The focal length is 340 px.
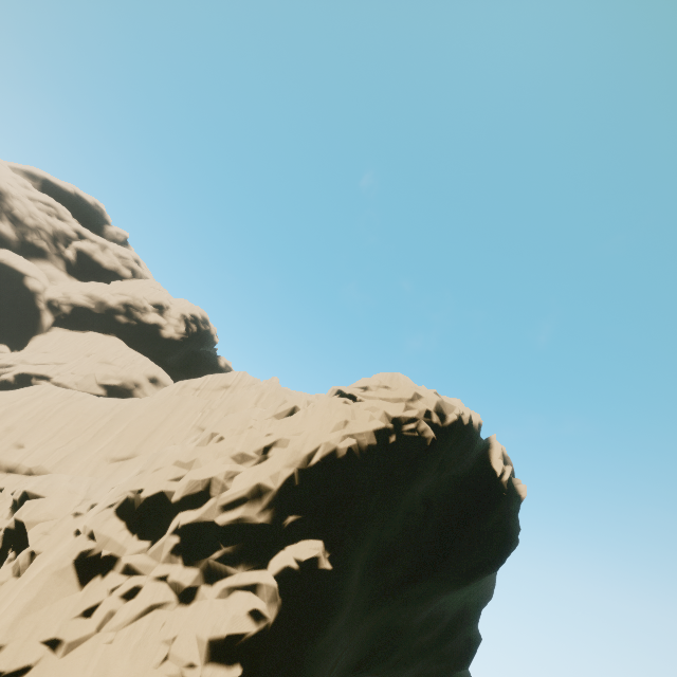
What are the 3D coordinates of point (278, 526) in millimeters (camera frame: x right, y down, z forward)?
(-2461, 7731, 13938)

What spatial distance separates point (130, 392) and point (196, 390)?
41.3m

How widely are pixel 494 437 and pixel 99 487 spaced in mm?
24780

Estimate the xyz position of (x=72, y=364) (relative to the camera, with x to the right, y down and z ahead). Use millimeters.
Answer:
(-51282, 4996, 65250)

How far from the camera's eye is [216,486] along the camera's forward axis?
1496 cm

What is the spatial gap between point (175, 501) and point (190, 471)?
1.43 meters

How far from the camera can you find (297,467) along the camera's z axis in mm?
14641

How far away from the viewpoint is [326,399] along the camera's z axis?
18766mm

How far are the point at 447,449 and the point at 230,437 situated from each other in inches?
490

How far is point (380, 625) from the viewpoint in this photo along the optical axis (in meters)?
17.3

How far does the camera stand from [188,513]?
48.0 ft

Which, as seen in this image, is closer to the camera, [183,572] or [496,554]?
[183,572]

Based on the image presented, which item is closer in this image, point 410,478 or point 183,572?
point 183,572

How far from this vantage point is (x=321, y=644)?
13453mm

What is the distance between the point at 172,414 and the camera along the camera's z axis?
29219mm

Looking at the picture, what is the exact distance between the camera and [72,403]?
90.1 ft

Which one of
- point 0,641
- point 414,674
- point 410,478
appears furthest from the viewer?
point 414,674

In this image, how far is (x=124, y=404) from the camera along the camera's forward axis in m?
31.0

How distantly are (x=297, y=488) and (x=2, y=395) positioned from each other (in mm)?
27449

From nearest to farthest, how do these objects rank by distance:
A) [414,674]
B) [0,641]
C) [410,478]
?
[0,641], [410,478], [414,674]

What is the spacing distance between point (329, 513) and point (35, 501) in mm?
14482

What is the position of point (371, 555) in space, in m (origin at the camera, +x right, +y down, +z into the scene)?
(1.58, 10.30, 16.03)

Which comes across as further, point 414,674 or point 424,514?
point 414,674
